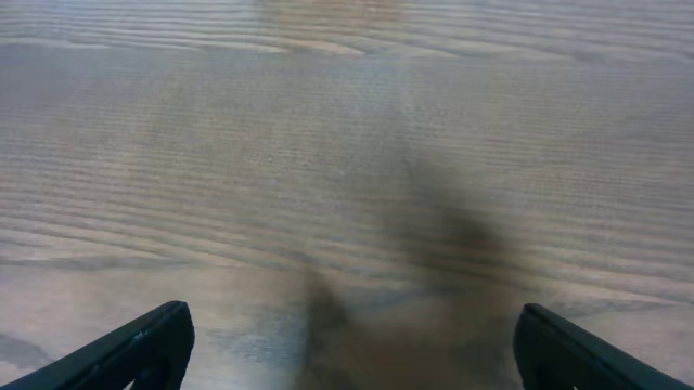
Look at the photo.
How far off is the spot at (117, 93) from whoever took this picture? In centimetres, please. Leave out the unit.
27.7
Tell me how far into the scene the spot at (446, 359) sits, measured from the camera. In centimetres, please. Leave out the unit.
16.8
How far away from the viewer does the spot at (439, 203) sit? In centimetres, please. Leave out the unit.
21.1
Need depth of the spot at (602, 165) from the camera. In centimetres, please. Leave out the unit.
21.7
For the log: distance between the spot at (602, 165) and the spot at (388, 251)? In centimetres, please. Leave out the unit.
14.6
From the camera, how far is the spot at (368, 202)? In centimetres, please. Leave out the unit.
21.4
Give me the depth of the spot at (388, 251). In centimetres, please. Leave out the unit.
19.7
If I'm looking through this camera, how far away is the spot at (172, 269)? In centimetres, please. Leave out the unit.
20.0
